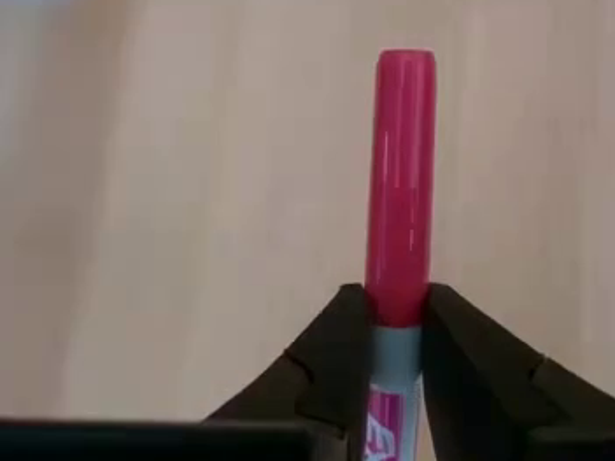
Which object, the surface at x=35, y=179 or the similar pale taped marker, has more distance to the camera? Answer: No similar pale taped marker in view
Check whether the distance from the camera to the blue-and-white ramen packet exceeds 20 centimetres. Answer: No blue-and-white ramen packet in view
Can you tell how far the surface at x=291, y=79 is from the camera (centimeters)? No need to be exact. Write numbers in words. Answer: Twenty-four centimetres
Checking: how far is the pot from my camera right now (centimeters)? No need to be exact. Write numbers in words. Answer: Pot not visible
